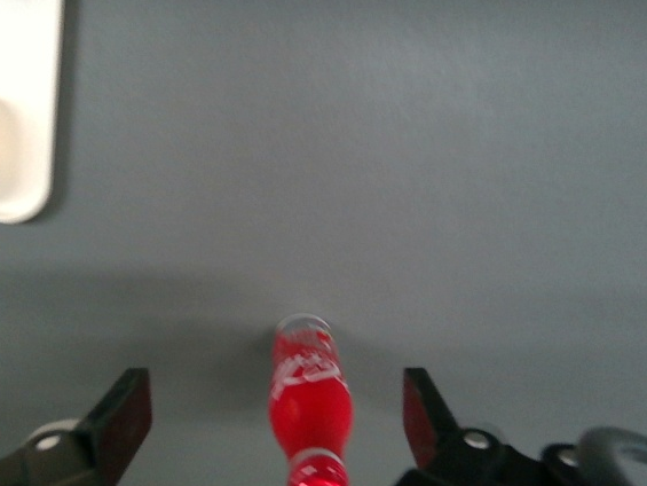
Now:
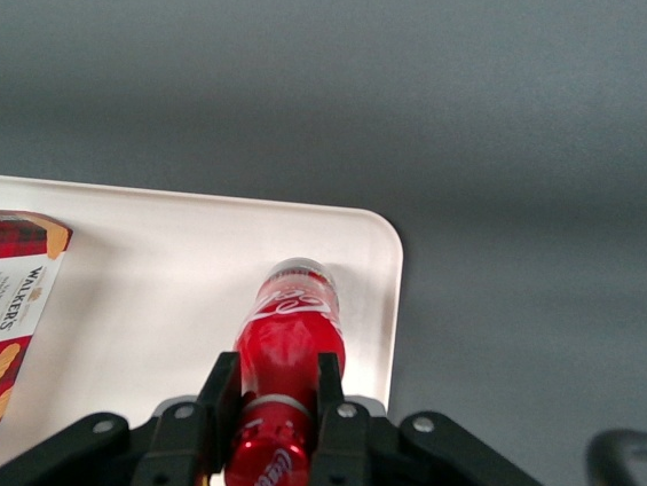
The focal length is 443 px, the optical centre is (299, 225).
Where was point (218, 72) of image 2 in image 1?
out of view
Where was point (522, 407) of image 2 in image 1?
[188, 72]
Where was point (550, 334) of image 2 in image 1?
[216, 2]
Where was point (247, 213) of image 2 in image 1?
out of view
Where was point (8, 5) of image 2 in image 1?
out of view
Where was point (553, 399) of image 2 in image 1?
[217, 65]
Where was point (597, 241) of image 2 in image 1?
out of view
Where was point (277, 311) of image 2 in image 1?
moved
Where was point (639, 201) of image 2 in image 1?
out of view
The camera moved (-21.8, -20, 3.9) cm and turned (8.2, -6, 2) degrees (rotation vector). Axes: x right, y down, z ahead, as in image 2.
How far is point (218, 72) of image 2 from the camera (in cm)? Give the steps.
Same point in image 1: out of view, so can't triangulate
Estimated depth ≈ 35.1 cm
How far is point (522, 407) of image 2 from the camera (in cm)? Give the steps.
Same point in image 1: (188, 72)
Lens distortion: small
Without the rotation = (188, 72) rotated by (-8.2, 6, -2) degrees = (236, 145)
Parallax in x = 236 − 522 = -286 px
Pixels from centre = 236 − 299 = -63 px
Depth = (focal length × move right − pixels from centre × move ahead) ÷ parallax = (443 × (-21.8) − (-63) × 3.9) ÷ (-286) = (-9657.4 − (-245.7)) ÷ (-286) = -9411.7 ÷ (-286) = 32.9 cm
